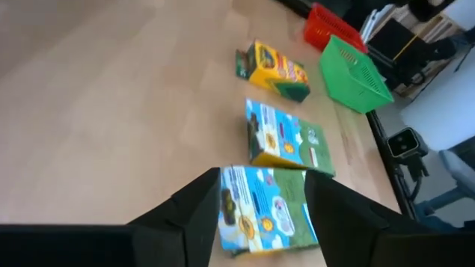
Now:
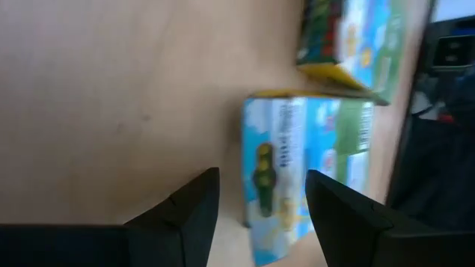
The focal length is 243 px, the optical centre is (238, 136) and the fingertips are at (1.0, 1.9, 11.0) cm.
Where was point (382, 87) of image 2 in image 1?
[316, 164]
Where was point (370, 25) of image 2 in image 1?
[287, 134]
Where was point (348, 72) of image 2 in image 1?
[275, 155]
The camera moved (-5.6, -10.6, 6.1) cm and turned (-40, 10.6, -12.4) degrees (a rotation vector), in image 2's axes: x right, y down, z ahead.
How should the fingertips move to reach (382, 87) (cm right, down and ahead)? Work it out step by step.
Same point in image 1: (316, 164)
Lens distortion: small
Without the rotation = (316, 164) rotated by (40, -10.6, 12.4) degrees = (287, -6)
Parallax in x = 287 − 382 = -95 px
Pixels from centre = 287 − 238 = 49 px
Depth = (focal length × move right − pixels from centre × move ahead) / parallax = (243 × (-5.6) − 49 × 6.1) / (-95) = (-1360.8 − 298.9) / (-95) = -1659.7 / (-95) = 17.5 cm
Right of the camera = (x − centre x) × depth / focal length = (382 − 238) × 17.5 / 243 = 10.4 cm
Down from the camera = (y − centre y) × depth / focal length = (87 − 136) × 17.5 / 243 = -3.5 cm
Offset = (right, down, depth) − fingertips = (10.4, -3.5, 17.5) − (1.0, 1.9, 11.0) = (9.4, -5.4, 6.5) cm
Is that point where the fingertips would close? no
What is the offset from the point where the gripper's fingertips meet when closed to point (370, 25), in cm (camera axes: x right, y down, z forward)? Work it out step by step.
Same point in image 1: (287, 134)
Lens distortion: small
Without the rotation = (287, 134) rotated by (40, -10.6, 12.4) degrees = (269, -57)
Parallax in x = 269 − 370 = -101 px
Pixels from centre = 269 − 238 = 31 px
Depth = (focal length × move right − pixels from centre × move ahead) / parallax = (243 × (-5.6) − 31 × 6.1) / (-101) = (-1360.8 − 189.1) / (-101) = -1549.9 / (-101) = 15.3 cm
Right of the camera = (x − centre x) × depth / focal length = (370 − 238) × 15.3 / 243 = 8.3 cm
Down from the camera = (y − centre y) × depth / focal length = (25 − 136) × 15.3 / 243 = -7.0 cm
Offset = (right, down, depth) − fingertips = (8.3, -7.0, 15.3) − (1.0, 1.9, 11.0) = (7.3, -8.9, 4.3) cm
Is that point where the fingertips would close? no
